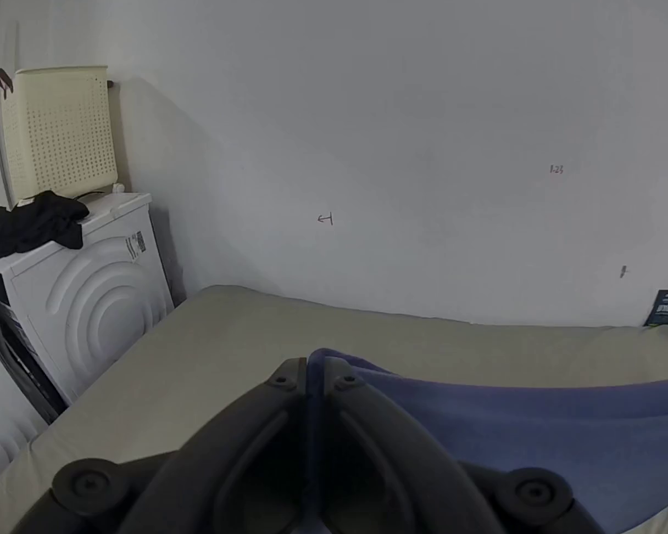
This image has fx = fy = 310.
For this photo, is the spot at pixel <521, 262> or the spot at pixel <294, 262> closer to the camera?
The spot at pixel <521, 262>.
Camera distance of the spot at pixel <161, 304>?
Approx. 1036 mm.
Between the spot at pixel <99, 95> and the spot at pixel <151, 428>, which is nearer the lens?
The spot at pixel <151, 428>.
